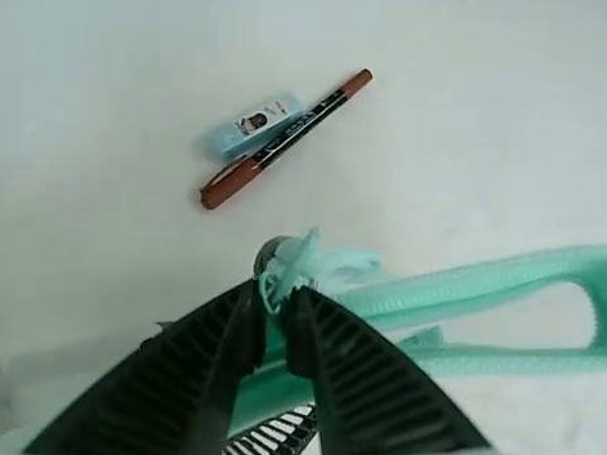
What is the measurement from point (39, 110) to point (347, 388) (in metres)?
0.345

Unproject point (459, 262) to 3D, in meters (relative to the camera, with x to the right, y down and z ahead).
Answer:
(0.095, 0.021, 0.357)

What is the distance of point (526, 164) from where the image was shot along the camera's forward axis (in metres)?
0.380

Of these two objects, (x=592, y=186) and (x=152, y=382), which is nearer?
(x=152, y=382)

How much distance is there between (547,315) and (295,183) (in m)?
0.170

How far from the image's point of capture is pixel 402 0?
16.35 inches

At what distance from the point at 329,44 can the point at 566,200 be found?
18.8cm

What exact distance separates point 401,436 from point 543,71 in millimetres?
375

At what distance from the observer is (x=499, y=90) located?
39.6 cm

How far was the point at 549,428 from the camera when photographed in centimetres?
33.2

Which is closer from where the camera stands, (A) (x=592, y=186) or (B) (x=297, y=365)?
(B) (x=297, y=365)

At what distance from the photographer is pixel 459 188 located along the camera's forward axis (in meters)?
0.373

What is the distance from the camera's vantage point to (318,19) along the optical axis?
40.8 centimetres

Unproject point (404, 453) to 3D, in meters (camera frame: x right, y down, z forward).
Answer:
(0.014, 0.032, 0.084)

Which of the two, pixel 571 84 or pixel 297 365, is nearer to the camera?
pixel 297 365

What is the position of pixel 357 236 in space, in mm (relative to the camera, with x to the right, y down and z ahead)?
(33, 6, 359)

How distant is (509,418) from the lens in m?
0.332

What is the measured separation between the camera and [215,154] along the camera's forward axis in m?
0.372

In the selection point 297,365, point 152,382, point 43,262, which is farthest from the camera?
point 43,262

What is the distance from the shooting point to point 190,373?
10.1 cm

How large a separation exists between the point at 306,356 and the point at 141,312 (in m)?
0.236

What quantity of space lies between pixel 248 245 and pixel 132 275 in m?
0.071

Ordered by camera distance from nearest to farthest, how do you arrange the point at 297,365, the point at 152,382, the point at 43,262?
the point at 152,382 → the point at 297,365 → the point at 43,262
